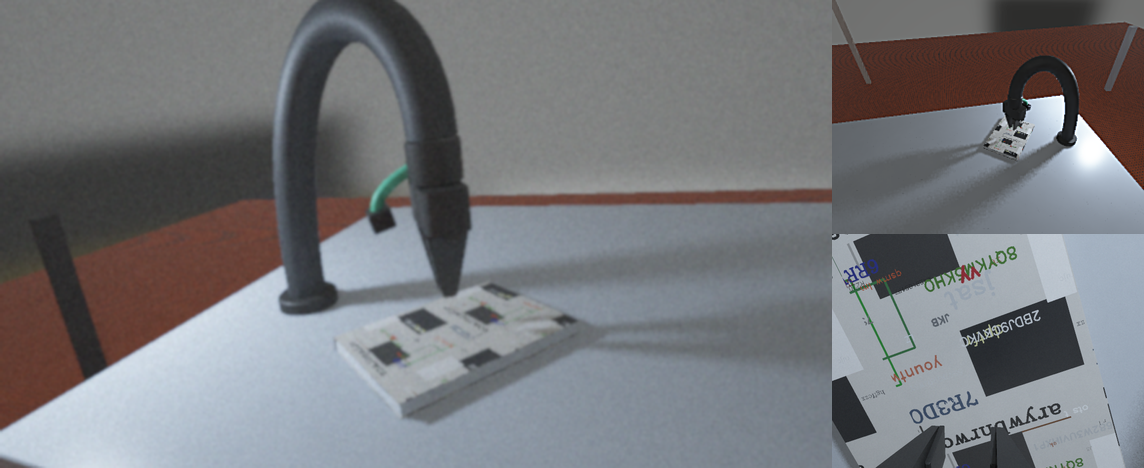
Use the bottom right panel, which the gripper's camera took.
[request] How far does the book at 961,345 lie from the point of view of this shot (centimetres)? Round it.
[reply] 13 cm.
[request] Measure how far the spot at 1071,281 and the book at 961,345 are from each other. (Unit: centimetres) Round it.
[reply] 7 cm.
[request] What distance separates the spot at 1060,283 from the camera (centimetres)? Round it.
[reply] 12 cm.
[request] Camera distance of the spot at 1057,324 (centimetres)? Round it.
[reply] 13 cm.
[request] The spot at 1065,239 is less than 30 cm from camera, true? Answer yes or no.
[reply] Yes.
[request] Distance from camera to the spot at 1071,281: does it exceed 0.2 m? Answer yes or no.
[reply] No.
